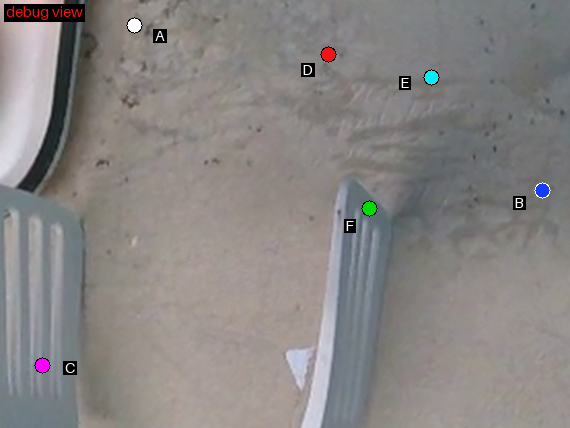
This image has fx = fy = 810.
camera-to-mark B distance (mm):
262
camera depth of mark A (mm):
316
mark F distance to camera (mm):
245
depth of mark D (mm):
293
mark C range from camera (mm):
265
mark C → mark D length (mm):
146
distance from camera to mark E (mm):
281
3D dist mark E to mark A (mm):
117
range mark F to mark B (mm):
62
